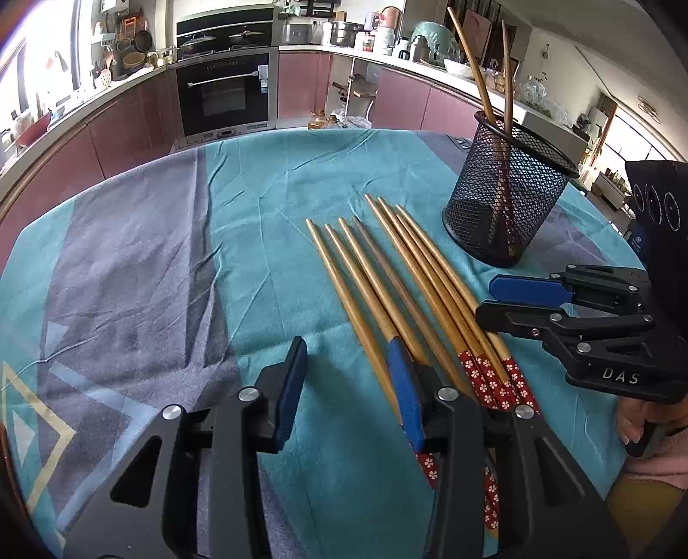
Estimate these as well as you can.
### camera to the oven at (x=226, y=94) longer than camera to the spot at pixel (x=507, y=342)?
Yes

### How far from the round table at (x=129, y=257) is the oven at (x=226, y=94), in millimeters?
2151 millimeters

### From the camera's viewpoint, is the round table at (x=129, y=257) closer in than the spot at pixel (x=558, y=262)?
Yes

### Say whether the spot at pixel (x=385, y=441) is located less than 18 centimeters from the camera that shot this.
Yes

